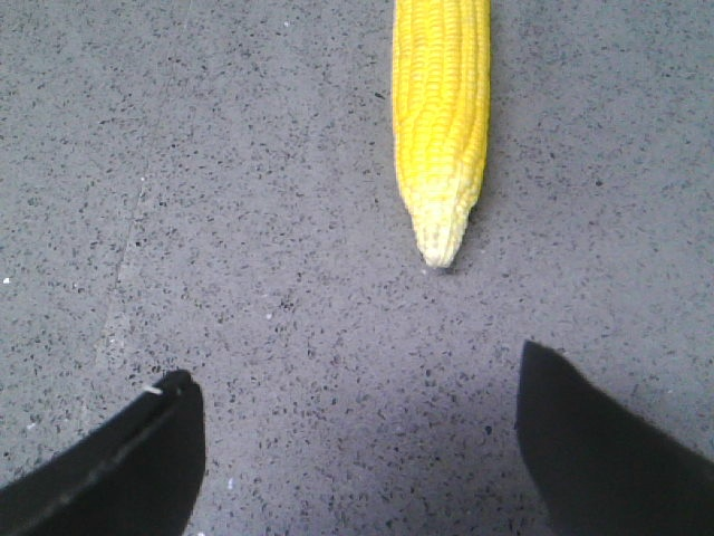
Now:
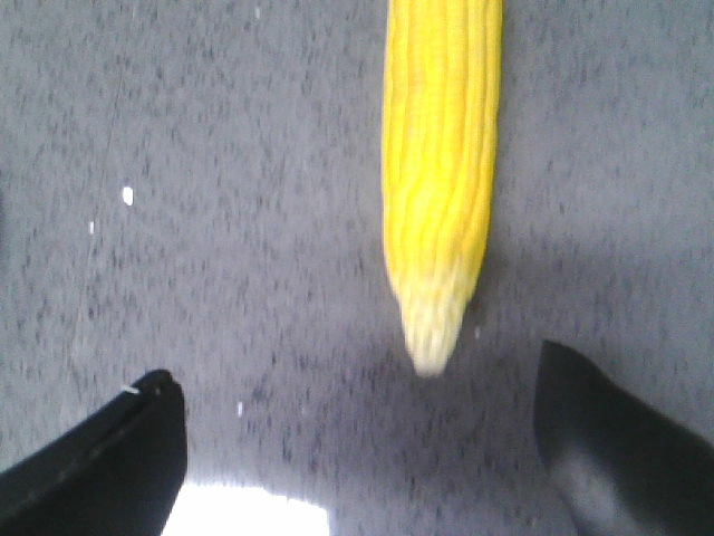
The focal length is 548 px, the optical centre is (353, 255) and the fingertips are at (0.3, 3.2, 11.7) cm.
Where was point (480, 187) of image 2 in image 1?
[477, 114]
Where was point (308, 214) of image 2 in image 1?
[329, 166]
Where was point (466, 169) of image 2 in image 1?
[464, 101]
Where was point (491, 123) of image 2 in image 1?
[483, 72]
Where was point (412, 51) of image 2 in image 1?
[415, 21]
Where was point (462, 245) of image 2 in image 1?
[462, 156]
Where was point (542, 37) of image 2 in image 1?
[526, 33]
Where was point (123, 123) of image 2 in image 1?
[172, 102]
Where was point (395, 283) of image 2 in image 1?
[406, 194]
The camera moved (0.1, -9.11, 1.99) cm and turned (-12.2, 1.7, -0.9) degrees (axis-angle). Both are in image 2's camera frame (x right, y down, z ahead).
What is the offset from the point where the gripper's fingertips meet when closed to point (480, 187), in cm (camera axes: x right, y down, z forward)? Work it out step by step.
Same point in image 1: (477, 114)
Lens distortion: small
Corrected for the turn = (477, 114) rotated by (12.2, -1.7, 0.9) degrees = (473, -16)
Disparity in y = -16 - 187 = -203 px
Pixels from centre = -16 - 255 = -271 px
Depth = (focal length · move down - pixels from centre · move ahead) / disparity = (548 · (-9.11) - (-271) · 1.99) / (-203) = (-4992.28 - (-539.29)) / (-203) = -4452.99 / (-203) = 21.9 cm
Right of the camera = (x - centre x) · depth / focal length = (480 - 353) · 21.9 / 548 = 5.1 cm
Down from the camera = (y - centre y) · depth / focal length = (187 - 255) · 21.9 / 548 = -2.7 cm
From the fingertips = (right, down, depth) - fingertips = (5.1, -2.7, 21.9) - (0.3, 3.2, 11.7) = (4.8, -5.9, 10.2) cm
If I closed now, would that point be between the fingertips? no
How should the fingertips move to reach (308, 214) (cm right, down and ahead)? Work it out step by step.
Same point in image 1: (329, 166)
Lens distortion: small
Corrected for the turn = (329, 166) rotated by (12.2, -1.7, 0.9) degrees = (313, 39)
Disparity in y = 39 - 214 = -175 px
Pixels from centre = 39 - 255 = -216 px
Depth = (focal length · move down - pixels from centre · move ahead) / disparity = (548 · (-9.11) - (-216) · 1.99) / (-175) = (-4992.28 - (-429.84)) / (-175) = -4562.44 / (-175) = 26.1 cm
Right of the camera = (x - centre x) · depth / focal length = (308 - 353) · 26.1 / 548 = -2.1 cm
Down from the camera = (y - centre y) · depth / focal length = (214 - 255) · 26.1 / 548 = -2.0 cm
From the fingertips = (right, down, depth) - fingertips = (-2.1, -2.0, 26.1) - (0.3, 3.2, 11.7) = (-2.4, -5.2, 14.4) cm
If I closed now, would that point be between the fingertips? no
